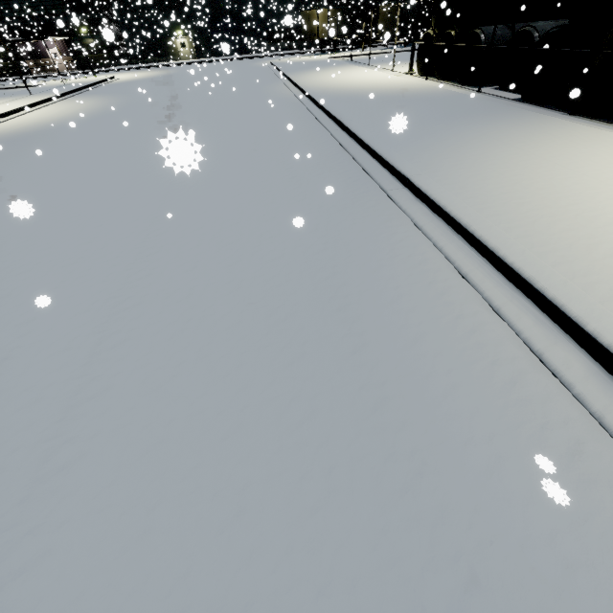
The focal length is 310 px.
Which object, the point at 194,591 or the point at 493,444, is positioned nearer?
the point at 194,591

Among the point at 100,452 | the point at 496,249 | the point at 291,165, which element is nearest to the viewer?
the point at 100,452

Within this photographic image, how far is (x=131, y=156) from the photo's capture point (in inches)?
358

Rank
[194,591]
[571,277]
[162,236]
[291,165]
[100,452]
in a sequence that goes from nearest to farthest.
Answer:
[194,591] < [100,452] < [571,277] < [162,236] < [291,165]

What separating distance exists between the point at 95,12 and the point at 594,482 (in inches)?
2427

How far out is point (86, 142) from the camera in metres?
10.9

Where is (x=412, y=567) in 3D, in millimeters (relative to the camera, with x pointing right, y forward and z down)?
(642, 1859, 1583)

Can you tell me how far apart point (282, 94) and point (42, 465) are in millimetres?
18556

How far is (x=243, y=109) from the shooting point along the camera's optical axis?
535 inches

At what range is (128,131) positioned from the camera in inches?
461

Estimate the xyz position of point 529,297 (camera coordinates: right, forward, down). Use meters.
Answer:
(2.47, 3.40, -0.10)

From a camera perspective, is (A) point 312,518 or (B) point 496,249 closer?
(A) point 312,518

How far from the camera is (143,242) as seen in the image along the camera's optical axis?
5.11 metres

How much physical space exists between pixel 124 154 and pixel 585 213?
1117cm

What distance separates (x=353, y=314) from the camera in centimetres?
351

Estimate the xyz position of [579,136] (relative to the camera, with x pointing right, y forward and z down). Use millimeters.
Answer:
(6224, 6977, -3870)

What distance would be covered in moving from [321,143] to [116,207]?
570cm

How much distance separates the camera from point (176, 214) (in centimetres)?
586

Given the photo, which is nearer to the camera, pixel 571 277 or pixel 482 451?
pixel 482 451

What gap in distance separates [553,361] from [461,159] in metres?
5.09

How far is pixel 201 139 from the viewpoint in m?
10.1

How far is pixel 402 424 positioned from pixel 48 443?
2977mm

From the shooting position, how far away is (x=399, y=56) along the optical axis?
27672 mm
